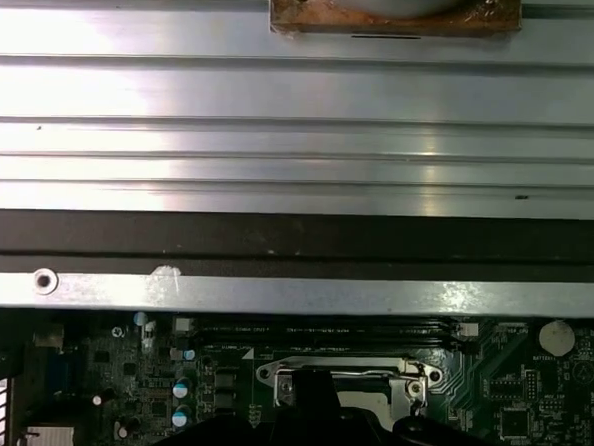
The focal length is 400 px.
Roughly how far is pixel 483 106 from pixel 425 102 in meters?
0.038

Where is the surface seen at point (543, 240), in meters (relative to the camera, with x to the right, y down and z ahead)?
(0.046, 0.003, 0.074)

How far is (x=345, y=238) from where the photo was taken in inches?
2.87

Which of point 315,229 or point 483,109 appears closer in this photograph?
point 315,229

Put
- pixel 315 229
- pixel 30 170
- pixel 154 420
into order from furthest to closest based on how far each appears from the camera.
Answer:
pixel 30 170
pixel 154 420
pixel 315 229

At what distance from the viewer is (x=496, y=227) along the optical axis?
0.241 feet

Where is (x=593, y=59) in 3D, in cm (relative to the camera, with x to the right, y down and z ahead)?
(19.2, -10.6, 26.0)

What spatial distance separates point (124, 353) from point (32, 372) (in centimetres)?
4.3

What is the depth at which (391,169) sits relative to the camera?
0.255 meters

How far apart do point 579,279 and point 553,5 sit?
0.266m

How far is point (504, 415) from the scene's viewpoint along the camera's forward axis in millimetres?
218

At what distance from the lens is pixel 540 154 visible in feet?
0.847

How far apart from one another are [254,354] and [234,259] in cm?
15.9

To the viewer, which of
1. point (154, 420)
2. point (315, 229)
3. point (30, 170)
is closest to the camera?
point (315, 229)

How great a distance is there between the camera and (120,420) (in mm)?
210

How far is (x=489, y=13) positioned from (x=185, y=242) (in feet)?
0.862

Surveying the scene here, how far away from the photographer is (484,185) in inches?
10.12

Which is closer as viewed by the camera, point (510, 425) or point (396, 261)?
point (396, 261)

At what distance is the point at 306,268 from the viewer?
7.3cm

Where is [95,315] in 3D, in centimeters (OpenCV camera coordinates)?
(-11.2, 5.1, 21.6)

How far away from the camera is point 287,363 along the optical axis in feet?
0.709

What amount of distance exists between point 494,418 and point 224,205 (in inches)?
7.84
